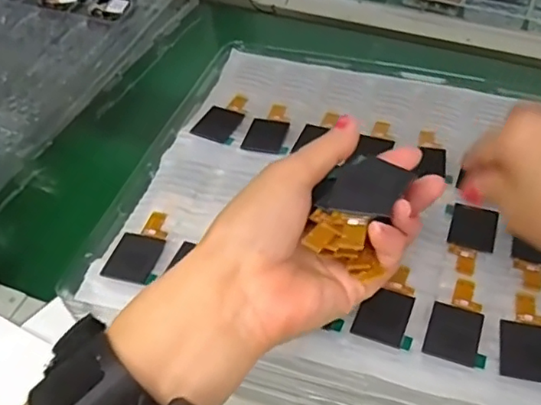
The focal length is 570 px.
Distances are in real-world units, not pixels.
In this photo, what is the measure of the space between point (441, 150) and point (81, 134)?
0.35 m

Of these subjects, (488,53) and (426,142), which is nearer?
(426,142)

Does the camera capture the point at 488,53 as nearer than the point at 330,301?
No

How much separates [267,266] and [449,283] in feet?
0.44

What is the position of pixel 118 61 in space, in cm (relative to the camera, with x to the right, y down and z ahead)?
(-14.6, -13.7, 58.0)

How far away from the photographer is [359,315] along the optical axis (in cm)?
30.7

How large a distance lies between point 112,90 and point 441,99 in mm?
325

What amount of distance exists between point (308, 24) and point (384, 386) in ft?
1.52

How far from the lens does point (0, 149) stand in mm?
497

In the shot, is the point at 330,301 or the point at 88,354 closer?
the point at 88,354

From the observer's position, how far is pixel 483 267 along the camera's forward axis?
1.059 feet

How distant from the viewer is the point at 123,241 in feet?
1.19

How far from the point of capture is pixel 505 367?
0.28 m

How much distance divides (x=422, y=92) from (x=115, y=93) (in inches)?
12.25

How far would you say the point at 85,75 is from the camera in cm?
55.9

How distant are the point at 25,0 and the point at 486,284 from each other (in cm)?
55.9

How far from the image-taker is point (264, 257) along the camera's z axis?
23.5cm

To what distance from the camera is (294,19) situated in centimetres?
65.9

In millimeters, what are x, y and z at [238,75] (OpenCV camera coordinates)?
(-25, -104, 476)

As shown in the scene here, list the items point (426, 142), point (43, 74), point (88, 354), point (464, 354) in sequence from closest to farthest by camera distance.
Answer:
point (88, 354) < point (464, 354) < point (426, 142) < point (43, 74)

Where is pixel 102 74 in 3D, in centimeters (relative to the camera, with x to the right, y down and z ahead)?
(-15.7, -12.1, 56.6)

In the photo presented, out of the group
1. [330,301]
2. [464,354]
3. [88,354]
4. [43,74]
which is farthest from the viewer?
[43,74]

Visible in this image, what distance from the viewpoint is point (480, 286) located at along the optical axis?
0.32 meters
